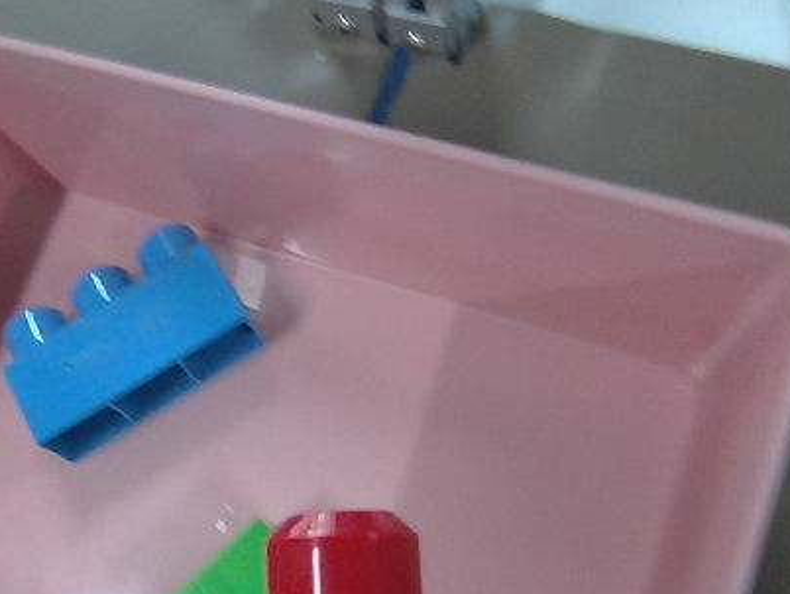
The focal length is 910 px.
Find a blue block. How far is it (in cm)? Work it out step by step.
Position in the image: (148, 337)
Edge pixels: (20, 403), (225, 279)
Size in pixels = sqrt((225 - 20)^2 + (403 - 279)^2) = 240 px
Physical size ≈ 9.2 cm
Depth = focal length * physical size / size in pixels = 910 * 9.2 / 240 = 34.9 cm
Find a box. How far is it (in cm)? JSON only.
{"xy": [531, 360], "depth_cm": 35.1}
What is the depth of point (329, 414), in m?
0.36
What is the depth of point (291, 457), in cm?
36.3
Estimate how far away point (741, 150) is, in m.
0.35
